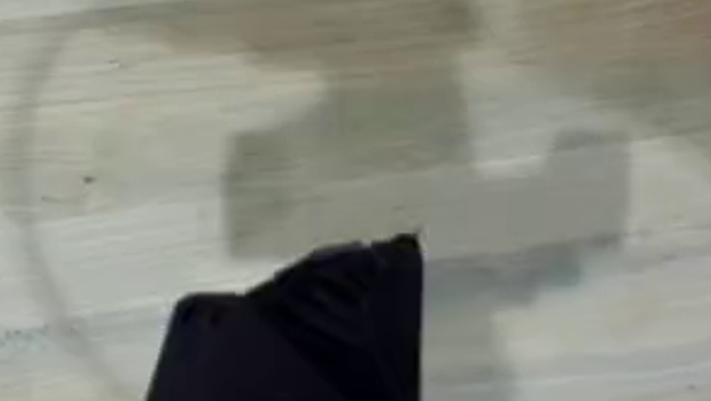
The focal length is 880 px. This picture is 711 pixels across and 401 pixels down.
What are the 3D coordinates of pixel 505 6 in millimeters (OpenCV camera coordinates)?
(73, -94, 421)

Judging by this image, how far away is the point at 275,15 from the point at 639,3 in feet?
0.583

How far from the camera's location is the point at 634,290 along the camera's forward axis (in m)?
0.447

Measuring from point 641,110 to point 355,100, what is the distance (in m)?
0.144

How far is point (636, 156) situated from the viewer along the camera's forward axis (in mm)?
437

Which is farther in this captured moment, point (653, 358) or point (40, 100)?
point (653, 358)

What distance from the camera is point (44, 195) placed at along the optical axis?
1.376 ft

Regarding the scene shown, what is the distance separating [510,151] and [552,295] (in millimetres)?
77

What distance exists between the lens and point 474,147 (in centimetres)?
43.0

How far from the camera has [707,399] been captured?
18.04 inches

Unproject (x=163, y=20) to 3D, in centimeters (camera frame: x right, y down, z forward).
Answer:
(-8.7, -8.2, 41.2)

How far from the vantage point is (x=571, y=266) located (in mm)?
442

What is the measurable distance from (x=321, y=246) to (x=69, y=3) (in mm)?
159

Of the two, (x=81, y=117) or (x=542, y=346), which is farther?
(x=542, y=346)

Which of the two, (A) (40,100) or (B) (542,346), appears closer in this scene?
(A) (40,100)

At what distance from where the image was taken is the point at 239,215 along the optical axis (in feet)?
1.401

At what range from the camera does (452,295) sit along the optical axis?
0.440m

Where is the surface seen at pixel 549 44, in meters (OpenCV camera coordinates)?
(0.095, -0.076, 0.425)

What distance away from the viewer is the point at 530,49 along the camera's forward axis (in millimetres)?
425

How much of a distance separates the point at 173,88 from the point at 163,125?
0.69 inches

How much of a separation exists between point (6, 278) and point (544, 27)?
280 mm
